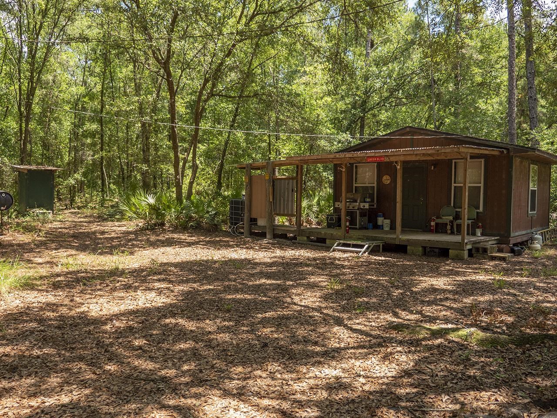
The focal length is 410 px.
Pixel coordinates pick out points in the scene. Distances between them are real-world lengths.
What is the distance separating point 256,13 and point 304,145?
5802 mm

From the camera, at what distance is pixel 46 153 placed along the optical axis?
24000mm

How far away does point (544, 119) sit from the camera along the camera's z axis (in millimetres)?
18625

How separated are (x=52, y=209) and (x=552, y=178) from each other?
63.5ft

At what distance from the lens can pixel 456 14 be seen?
891 centimetres

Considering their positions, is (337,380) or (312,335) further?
(312,335)

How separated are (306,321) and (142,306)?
2.13 m

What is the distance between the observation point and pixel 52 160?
2480 cm

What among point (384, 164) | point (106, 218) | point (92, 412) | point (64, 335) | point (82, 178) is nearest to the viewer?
point (92, 412)

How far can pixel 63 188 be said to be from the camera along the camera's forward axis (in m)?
23.5

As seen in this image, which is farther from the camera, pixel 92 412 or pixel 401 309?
pixel 401 309

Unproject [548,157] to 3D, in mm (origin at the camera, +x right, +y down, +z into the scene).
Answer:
(7047, -1334, 10734)

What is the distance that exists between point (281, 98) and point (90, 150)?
15.1 metres

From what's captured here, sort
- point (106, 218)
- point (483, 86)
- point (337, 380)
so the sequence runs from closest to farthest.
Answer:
point (337, 380) < point (106, 218) < point (483, 86)

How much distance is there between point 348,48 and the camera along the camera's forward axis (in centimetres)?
2205

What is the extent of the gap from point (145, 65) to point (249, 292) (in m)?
11.9

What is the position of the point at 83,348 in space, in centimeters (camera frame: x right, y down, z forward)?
(-184, 132, 389)

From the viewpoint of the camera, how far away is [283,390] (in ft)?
10.2

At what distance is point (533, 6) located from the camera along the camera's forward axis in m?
7.75

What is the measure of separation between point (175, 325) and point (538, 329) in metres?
3.88

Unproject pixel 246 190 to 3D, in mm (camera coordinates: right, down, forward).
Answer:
(-990, -573, 12734)

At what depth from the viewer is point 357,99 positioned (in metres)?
20.7

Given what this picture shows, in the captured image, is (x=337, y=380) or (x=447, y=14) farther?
(x=447, y=14)
